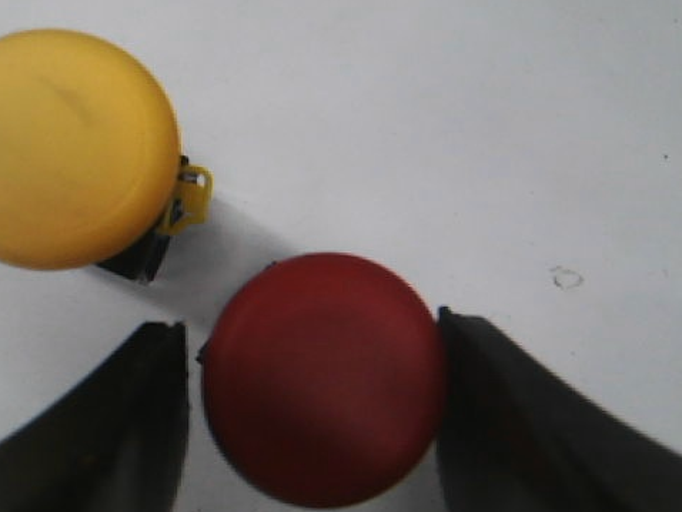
Camera-to-white table at (450, 66) range, in cm? A rough figure will do.
20

Depth reading at the round red button at (323, 378), in cm? A rough figure will do.
11

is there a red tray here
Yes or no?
No.

Find the distance between point (601, 350) and the camera. Report lengths in cm. A rough figure will do.
20

